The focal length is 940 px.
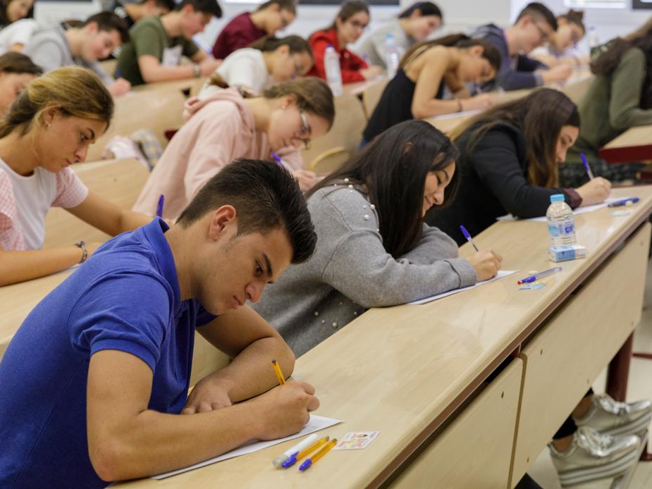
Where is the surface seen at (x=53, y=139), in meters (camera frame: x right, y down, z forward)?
(-0.62, -0.24, 2.15)

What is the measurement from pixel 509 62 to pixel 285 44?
1.51 meters

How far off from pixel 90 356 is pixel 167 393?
22 cm

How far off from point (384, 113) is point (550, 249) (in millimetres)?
2150

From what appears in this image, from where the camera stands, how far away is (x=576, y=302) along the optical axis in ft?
7.07

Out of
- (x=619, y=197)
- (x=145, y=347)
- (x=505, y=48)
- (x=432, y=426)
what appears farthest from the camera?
(x=505, y=48)

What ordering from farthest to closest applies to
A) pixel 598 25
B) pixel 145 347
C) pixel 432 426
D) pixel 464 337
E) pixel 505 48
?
pixel 598 25
pixel 505 48
pixel 464 337
pixel 432 426
pixel 145 347

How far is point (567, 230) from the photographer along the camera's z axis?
2.23 meters

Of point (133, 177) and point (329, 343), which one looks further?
point (133, 177)

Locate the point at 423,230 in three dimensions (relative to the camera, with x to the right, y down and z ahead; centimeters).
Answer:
(23, -3, 223)

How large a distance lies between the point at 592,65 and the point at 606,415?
6.95ft

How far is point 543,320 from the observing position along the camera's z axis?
76.1 inches

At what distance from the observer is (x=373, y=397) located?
1439 mm

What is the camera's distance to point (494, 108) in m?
2.96

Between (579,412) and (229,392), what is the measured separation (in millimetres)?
1498

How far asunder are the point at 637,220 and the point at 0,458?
191cm

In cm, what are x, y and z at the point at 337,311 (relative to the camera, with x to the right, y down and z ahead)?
(3, 14, 200)

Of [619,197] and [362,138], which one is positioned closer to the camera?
[619,197]

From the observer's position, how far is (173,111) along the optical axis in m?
4.36

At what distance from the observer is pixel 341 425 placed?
1.35 metres

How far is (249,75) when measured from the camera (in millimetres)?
4470

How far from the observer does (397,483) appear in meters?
1.33

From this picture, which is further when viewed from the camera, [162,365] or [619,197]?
[619,197]
